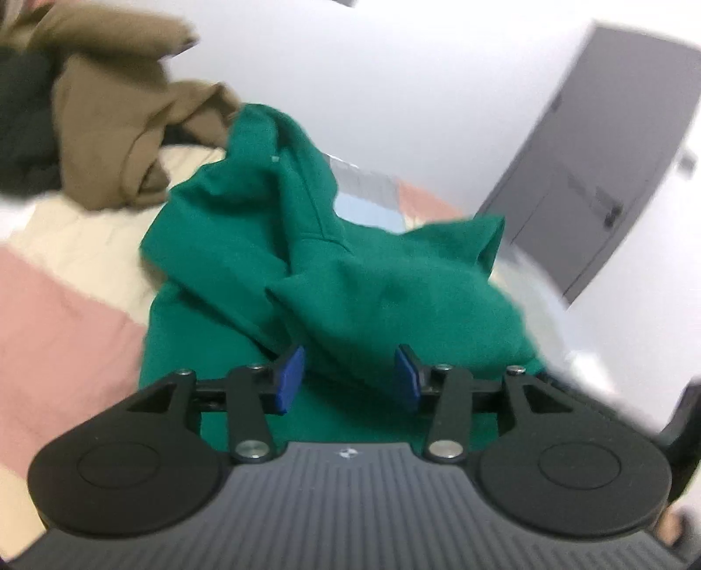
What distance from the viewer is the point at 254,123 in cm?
33.6

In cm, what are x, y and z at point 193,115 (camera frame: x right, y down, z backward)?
(-28.5, -30.1, -47.7)

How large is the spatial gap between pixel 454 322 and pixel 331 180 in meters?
0.22

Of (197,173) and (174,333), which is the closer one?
(174,333)

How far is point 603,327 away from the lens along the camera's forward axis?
0.99m

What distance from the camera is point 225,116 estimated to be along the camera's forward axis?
519 millimetres

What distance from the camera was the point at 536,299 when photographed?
771 mm

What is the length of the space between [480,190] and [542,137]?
52.6 centimetres

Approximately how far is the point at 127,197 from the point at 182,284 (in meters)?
0.15

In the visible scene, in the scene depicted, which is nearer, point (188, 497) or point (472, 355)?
point (188, 497)

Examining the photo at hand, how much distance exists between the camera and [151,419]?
0.06 metres

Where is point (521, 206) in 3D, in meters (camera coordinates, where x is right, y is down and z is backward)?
(0.918, -0.430, -1.601)

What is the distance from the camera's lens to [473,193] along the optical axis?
6.095 ft

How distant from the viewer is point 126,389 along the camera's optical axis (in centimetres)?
18.5

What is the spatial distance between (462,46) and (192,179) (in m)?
1.63

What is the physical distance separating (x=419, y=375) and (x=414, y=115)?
5.566ft

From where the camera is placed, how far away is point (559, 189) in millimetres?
1362

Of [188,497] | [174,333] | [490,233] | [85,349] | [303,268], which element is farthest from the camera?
[490,233]

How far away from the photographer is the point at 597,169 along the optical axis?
1.15 metres

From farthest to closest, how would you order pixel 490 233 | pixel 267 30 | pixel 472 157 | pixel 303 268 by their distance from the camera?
pixel 472 157 → pixel 267 30 → pixel 490 233 → pixel 303 268

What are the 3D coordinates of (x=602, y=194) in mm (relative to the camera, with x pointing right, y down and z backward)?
(1105, -404, -1109)

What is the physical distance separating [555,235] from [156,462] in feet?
5.42

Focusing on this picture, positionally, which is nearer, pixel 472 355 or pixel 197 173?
pixel 472 355
